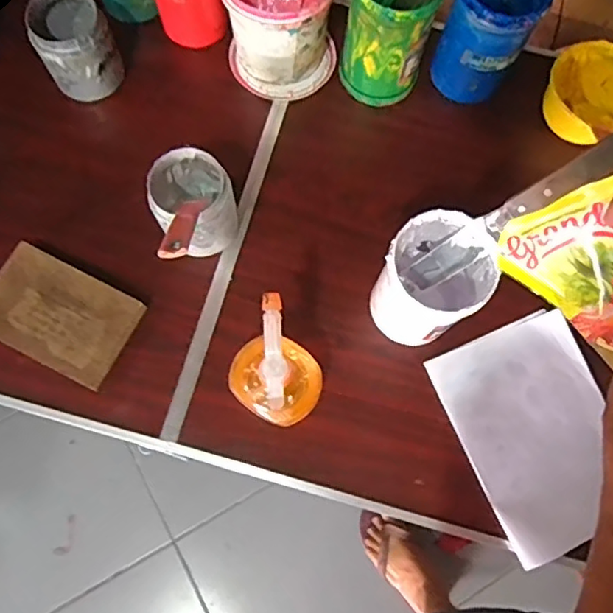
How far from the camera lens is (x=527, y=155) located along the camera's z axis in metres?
0.704

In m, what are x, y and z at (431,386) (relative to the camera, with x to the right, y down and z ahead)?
(0.133, 0.085, 0.611)

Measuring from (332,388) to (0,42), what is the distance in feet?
1.858

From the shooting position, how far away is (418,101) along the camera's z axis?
2.299 feet

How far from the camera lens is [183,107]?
680 mm

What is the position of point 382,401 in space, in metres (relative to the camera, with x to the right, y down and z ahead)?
(0.081, 0.100, 0.612)

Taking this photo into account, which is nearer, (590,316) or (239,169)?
(590,316)

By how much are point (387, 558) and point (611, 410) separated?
33.30 inches

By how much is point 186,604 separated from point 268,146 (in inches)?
39.76

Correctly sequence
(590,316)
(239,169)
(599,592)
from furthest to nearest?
(239,169) → (590,316) → (599,592)

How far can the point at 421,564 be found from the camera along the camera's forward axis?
1.138m

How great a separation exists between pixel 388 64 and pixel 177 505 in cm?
95.1

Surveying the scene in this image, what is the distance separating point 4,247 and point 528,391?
590 mm

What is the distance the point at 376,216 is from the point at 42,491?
95.8 centimetres

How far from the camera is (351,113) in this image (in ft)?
2.283

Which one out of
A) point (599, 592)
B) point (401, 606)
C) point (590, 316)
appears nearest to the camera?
point (599, 592)

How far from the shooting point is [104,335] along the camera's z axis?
59.8 cm

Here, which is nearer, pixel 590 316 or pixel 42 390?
pixel 590 316

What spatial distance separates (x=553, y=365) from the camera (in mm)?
636

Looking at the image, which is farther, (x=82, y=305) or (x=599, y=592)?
(x=82, y=305)

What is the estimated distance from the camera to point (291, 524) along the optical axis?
118.8cm

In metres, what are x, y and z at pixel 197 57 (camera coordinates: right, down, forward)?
(-0.135, -0.308, 0.704)

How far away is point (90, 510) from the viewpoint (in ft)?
4.017
